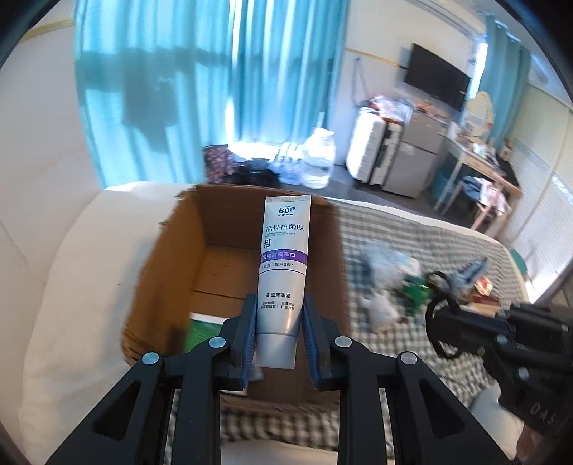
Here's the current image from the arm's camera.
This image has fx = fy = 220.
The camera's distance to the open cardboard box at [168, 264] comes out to 26.5 cm.
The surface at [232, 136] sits 190.3 cm from the camera.
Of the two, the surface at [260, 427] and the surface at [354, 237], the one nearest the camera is the surface at [260, 427].
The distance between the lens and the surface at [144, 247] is 39.8 cm.
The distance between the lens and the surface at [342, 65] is 131.4 cm.
